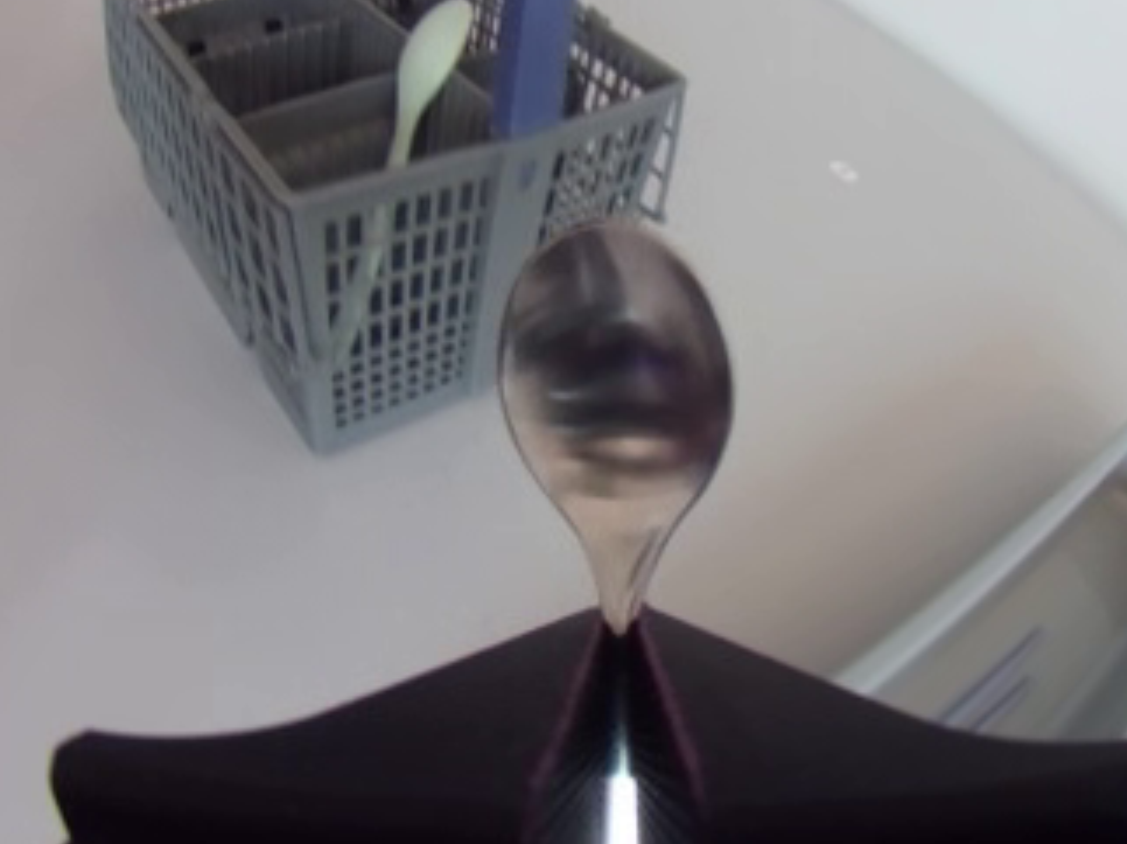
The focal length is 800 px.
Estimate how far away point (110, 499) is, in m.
0.240
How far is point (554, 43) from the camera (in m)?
0.197
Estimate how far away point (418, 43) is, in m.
0.229
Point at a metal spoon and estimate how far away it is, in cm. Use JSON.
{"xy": [610, 355], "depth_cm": 8.5}
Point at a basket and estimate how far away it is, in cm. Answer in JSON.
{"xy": [253, 71], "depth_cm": 26.7}
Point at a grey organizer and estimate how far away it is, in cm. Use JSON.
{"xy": [1055, 646], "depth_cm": 29.2}
